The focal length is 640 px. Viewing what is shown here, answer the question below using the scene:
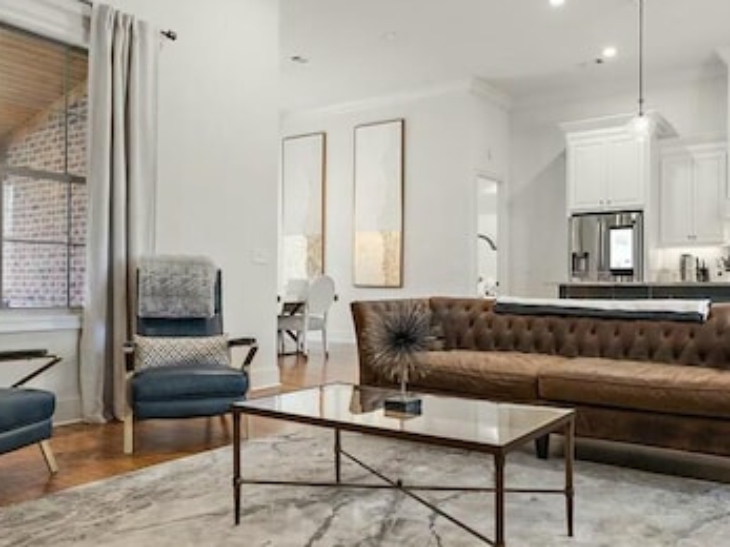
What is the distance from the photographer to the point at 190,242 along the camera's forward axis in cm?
488

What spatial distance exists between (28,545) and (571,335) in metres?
2.83

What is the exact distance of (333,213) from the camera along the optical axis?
30.3ft

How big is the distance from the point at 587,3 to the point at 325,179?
15.1 ft

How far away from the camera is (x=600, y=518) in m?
2.37

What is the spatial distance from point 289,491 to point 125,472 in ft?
2.97

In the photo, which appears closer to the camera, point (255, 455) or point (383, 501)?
point (383, 501)

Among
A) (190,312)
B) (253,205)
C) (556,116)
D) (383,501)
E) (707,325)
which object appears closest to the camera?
(383,501)

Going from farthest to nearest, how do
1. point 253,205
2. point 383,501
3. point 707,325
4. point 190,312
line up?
point 253,205 → point 190,312 → point 707,325 → point 383,501

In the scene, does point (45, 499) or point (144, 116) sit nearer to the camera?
point (45, 499)

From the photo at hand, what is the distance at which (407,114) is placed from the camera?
8566 millimetres

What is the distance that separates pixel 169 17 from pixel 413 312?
314cm

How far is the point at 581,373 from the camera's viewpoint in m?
3.13

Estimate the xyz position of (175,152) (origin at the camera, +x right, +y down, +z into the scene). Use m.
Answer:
(-1.33, -0.87, 4.77)

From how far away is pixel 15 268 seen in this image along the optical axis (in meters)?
4.24

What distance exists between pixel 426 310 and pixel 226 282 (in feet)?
6.37

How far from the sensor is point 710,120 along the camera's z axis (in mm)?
7180

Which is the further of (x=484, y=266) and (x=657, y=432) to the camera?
(x=484, y=266)

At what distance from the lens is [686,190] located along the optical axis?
717cm

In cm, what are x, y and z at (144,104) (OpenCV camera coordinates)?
(-145, -113, 448)

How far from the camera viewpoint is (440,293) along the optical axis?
8.07 metres

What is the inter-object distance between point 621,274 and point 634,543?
5715 millimetres

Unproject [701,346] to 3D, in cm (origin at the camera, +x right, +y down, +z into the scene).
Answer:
(180, 39, 326)
